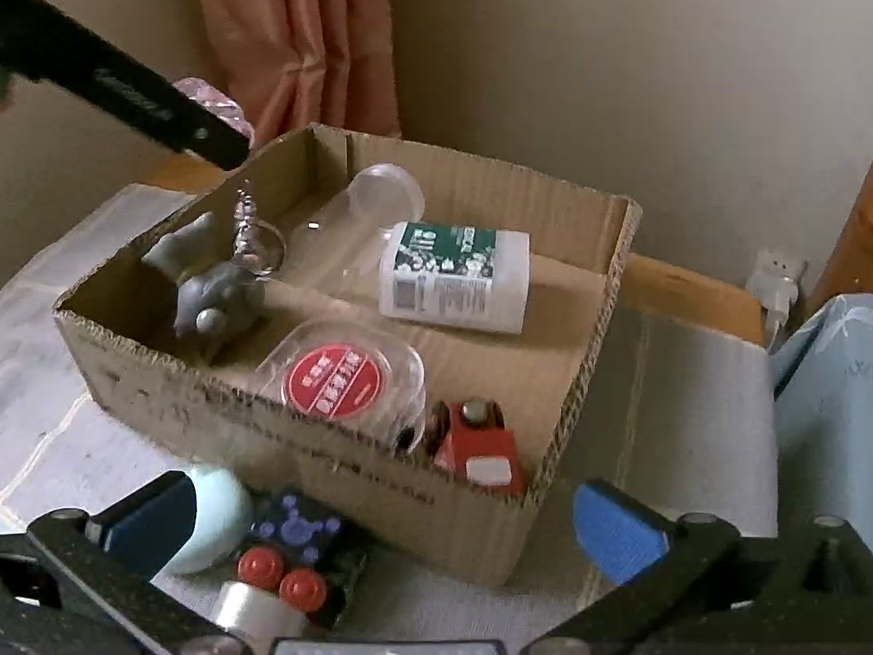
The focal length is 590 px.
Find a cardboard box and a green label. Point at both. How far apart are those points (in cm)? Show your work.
Cardboard box: at (198, 409), depth ≈ 25.1 cm
Green label: at (427, 249), depth ≈ 33.1 cm
Gap in the image plane ≈ 13.4 cm
Depth gap = 33.1 − 25.1 = 8.0 cm
Total distance = √(gap in the image plane² + depth gap²) = √(13.4² + 8.0²) = 15.6 cm
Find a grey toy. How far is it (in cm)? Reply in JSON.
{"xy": [219, 295], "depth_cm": 30.2}
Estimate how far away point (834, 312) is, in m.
0.578
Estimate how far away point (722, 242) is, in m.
0.841
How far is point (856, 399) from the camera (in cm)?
44.5
